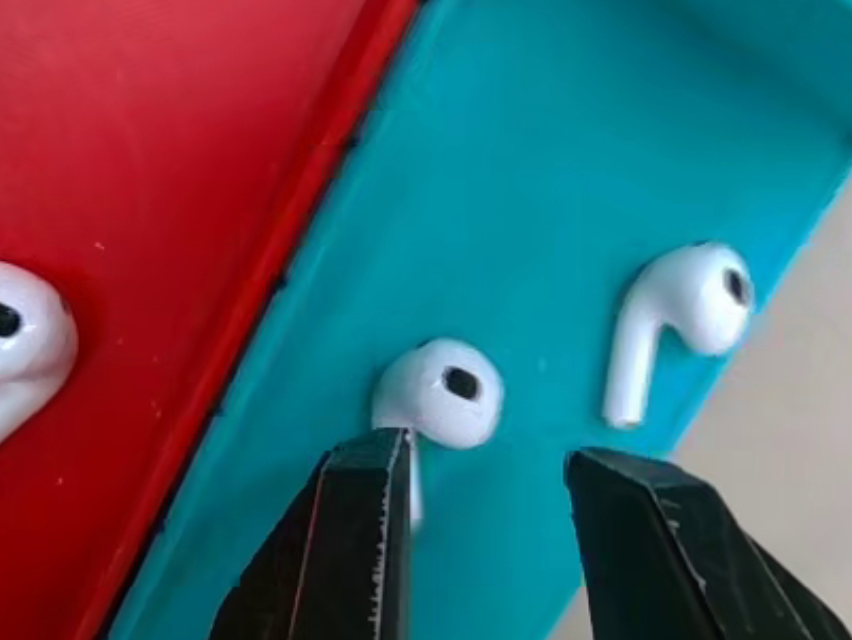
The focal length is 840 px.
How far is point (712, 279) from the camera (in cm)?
12.0
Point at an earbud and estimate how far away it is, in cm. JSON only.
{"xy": [438, 390], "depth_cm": 11.2}
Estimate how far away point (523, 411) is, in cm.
12.8
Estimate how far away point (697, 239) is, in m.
0.128
